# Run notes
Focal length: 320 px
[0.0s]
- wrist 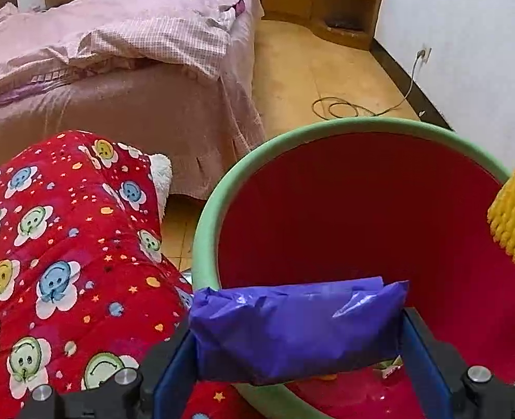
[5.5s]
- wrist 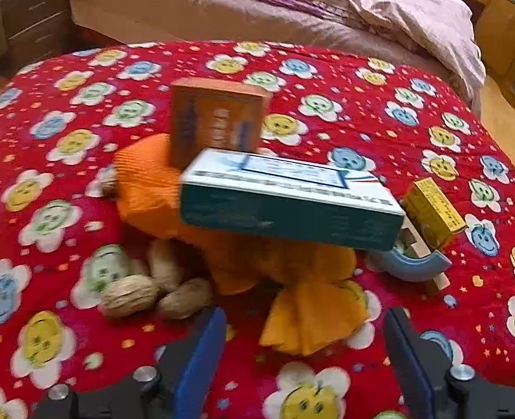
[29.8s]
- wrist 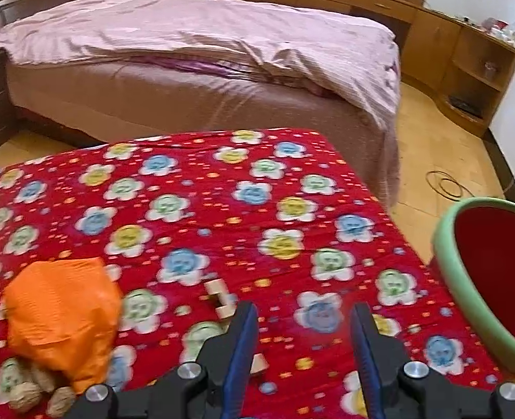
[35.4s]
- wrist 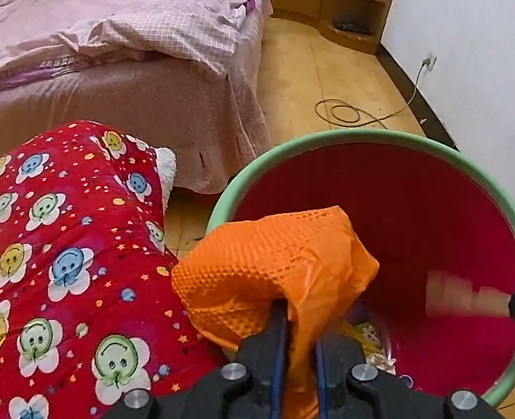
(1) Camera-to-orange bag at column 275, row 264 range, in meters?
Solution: 0.111 m
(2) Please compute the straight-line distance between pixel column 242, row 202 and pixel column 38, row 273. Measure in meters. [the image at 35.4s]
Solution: 0.152 m
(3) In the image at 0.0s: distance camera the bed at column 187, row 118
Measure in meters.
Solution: 0.694 m
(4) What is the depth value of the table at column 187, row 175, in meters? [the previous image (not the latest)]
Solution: 0.342 m
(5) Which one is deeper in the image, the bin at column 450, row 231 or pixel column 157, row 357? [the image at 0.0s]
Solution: The bin at column 450, row 231
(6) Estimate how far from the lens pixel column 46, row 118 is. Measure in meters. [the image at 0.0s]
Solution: 0.656 m
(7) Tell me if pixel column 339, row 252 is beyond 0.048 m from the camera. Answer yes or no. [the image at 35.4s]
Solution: Yes
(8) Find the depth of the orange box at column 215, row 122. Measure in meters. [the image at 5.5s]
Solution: 0.155 m
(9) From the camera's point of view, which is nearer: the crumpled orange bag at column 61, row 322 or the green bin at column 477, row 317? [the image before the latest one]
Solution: The crumpled orange bag
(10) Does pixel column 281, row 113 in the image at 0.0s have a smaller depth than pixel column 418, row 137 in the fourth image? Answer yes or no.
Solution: No
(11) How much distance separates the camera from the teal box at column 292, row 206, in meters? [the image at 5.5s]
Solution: 0.119 m
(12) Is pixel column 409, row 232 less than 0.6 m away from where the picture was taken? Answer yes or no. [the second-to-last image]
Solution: No
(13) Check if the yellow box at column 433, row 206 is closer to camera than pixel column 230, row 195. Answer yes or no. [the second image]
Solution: No
